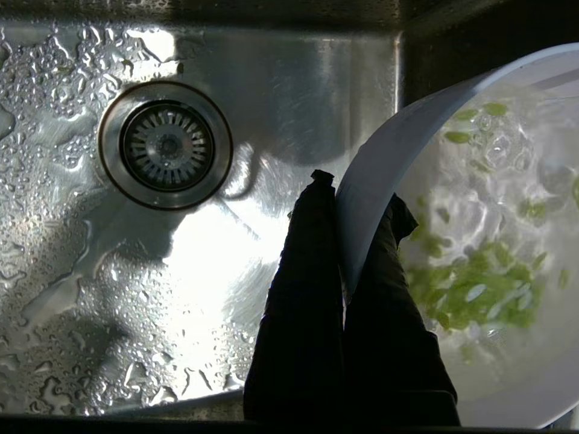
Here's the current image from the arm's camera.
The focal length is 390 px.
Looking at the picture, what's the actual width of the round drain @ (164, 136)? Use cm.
11.6 cm.
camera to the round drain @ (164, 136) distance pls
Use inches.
14.3 in.
